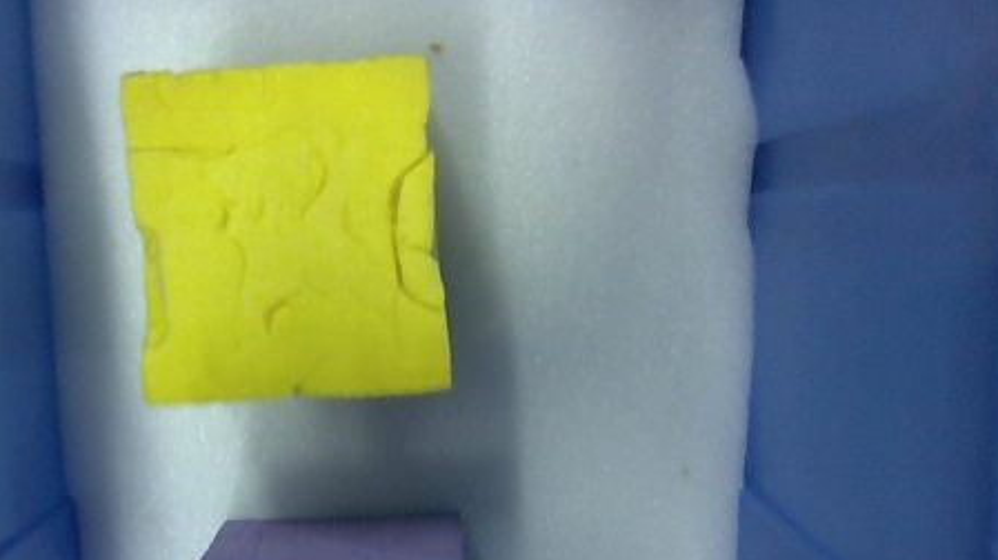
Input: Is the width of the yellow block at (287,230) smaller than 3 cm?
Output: no
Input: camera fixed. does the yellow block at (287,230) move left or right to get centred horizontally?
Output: right
